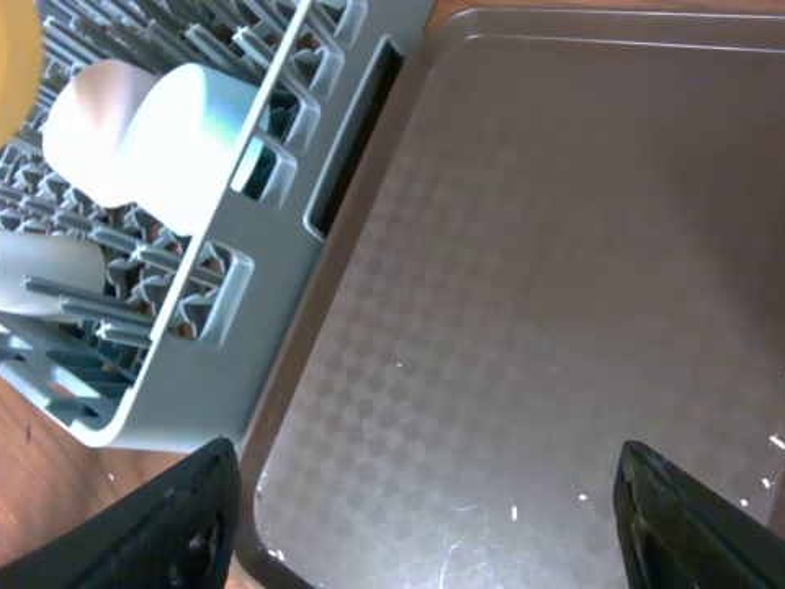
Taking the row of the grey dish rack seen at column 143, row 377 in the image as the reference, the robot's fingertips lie below it.
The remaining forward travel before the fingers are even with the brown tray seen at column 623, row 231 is 21.3cm.
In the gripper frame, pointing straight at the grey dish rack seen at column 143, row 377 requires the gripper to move down.
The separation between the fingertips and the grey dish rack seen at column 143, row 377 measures 25.1cm.
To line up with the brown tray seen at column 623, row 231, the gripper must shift right.
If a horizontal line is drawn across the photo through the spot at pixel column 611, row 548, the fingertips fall above it.
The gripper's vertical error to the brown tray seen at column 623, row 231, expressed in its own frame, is 2.1cm down.
